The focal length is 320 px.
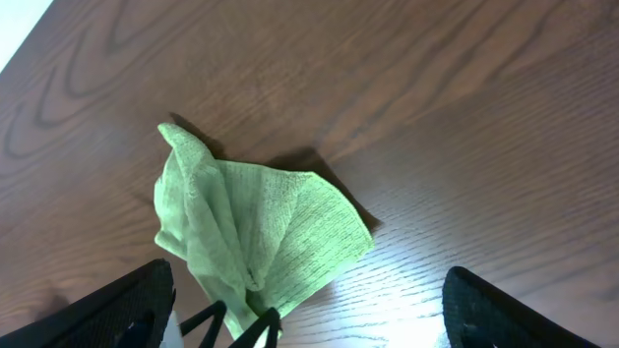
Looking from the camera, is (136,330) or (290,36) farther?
(290,36)

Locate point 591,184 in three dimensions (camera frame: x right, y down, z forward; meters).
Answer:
(0.196, 0.007, 0.221)

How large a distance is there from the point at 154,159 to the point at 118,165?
6.9 cm

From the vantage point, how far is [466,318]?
8.3cm

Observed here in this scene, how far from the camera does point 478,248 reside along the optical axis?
258mm

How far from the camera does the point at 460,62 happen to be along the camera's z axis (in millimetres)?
239

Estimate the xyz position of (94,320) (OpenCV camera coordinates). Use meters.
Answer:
(-0.043, 0.029, 0.063)

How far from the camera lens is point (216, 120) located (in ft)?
1.11

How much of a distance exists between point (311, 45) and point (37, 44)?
1.357 ft

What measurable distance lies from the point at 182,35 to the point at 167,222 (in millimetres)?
209

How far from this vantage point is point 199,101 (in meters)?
0.34

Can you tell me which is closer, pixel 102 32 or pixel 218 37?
pixel 218 37

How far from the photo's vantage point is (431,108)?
0.25m

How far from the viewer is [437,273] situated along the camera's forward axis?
0.28m

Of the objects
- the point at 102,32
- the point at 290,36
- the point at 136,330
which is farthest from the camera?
the point at 102,32

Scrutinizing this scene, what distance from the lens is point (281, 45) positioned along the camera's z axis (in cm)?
29.3

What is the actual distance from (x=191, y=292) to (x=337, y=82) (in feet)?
1.03

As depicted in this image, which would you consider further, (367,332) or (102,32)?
(102,32)

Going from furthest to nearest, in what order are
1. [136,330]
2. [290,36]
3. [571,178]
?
[290,36], [571,178], [136,330]

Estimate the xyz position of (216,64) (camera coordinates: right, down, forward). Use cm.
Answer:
(-9.5, -11.2, 32.4)

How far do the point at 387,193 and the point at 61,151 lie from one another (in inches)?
18.43

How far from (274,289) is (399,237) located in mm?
147

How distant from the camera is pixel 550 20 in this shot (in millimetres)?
213
